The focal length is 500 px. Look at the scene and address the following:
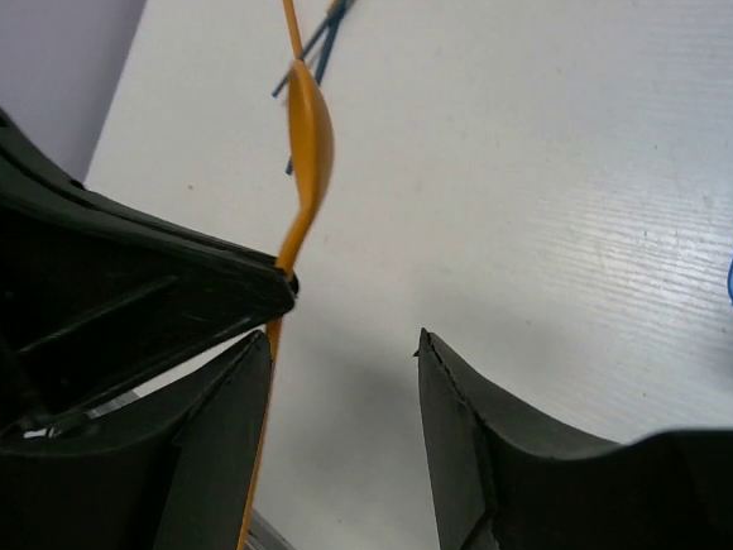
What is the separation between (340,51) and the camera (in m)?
0.402

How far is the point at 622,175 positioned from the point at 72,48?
0.679m

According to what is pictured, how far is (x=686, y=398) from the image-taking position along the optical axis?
0.217 m

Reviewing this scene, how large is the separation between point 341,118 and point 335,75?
1.65 inches

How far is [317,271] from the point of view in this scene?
36.6 cm

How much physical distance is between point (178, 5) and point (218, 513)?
646 millimetres

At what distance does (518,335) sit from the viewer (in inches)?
10.55

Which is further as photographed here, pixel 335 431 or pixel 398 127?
pixel 398 127

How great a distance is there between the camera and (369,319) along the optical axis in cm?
32.9

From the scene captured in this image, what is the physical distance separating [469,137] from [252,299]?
20.9cm

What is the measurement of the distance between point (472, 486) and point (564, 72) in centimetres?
27.5

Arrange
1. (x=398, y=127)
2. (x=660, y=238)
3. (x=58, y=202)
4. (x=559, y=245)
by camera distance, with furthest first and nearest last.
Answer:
(x=398, y=127), (x=559, y=245), (x=660, y=238), (x=58, y=202)

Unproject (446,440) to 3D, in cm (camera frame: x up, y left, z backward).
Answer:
(-3.2, -1.6, -9.6)

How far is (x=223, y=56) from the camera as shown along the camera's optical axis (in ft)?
1.664

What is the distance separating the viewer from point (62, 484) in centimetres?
4.7

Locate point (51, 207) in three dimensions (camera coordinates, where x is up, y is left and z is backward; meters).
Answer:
(0.019, 0.088, -0.137)

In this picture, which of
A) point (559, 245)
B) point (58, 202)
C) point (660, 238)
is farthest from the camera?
point (559, 245)

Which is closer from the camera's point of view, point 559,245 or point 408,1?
point 559,245

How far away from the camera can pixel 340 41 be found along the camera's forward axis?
405mm

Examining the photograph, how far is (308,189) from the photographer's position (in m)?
0.143

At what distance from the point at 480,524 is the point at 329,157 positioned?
0.348 feet

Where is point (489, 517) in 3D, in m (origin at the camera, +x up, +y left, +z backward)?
(-0.032, -0.016, -0.064)

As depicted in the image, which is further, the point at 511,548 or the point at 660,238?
the point at 660,238
